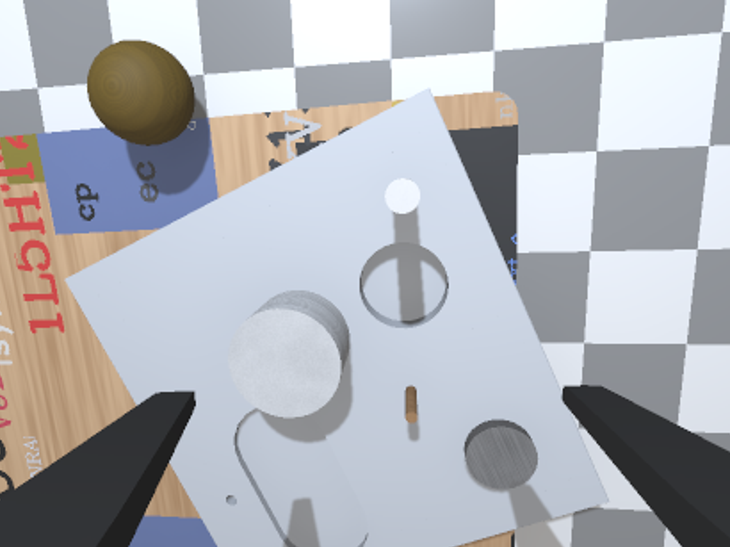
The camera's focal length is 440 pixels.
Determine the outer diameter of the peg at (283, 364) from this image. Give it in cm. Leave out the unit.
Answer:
4.6
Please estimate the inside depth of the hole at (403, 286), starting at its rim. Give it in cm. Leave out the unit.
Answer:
1.0
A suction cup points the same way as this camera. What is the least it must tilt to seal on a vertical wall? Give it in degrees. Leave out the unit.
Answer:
77
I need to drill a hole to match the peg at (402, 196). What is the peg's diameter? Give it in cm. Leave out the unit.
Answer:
1.0
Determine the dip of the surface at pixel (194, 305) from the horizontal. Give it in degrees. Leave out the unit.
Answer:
0
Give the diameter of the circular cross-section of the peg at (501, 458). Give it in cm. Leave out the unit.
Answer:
3.0
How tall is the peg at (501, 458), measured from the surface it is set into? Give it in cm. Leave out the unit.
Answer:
0.6
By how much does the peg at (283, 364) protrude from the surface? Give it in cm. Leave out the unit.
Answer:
2.8
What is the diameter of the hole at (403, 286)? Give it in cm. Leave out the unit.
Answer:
3.8
